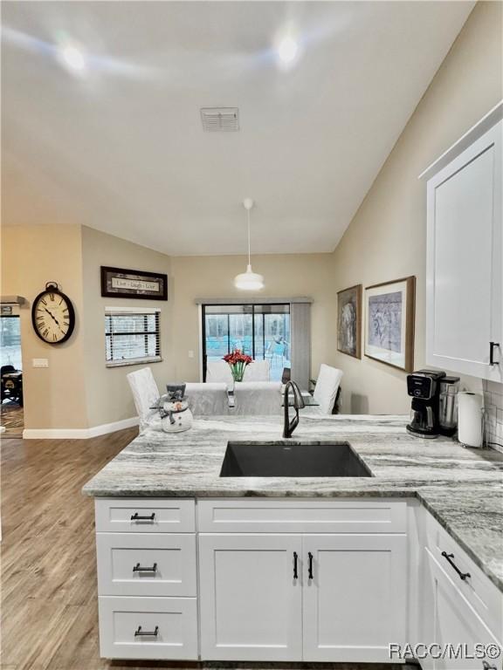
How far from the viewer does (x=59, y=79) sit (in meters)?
2.26

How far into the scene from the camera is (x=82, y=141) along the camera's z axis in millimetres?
2863

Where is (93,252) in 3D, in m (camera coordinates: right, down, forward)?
(-2.16, -1.13, 4.41)

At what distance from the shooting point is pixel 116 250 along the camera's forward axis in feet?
15.5

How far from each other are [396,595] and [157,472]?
1145 millimetres

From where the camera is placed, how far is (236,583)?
4.48 feet

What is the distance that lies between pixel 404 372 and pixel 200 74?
106 inches

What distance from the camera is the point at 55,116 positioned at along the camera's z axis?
102 inches

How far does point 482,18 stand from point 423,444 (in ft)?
7.57

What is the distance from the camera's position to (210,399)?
3391 mm

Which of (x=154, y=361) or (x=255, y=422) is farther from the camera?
(x=154, y=361)

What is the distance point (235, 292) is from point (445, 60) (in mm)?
4139

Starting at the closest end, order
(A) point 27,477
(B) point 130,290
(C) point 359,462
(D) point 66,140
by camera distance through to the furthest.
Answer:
(C) point 359,462
(D) point 66,140
(A) point 27,477
(B) point 130,290

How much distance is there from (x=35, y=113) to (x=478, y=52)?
3.10 meters

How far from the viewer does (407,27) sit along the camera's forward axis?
1919mm

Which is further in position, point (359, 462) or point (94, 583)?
point (94, 583)

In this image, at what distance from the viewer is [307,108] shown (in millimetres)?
2535

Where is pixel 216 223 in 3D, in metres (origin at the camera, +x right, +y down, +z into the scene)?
(-0.50, -1.56, 4.50)

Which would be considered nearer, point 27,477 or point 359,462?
point 359,462

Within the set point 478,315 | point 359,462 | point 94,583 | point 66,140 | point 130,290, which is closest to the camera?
point 478,315

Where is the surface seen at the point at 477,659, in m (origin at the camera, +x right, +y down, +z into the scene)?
(0.69, 0.99, 0.98)

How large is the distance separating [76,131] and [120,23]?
113 centimetres

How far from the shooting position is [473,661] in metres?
1.00
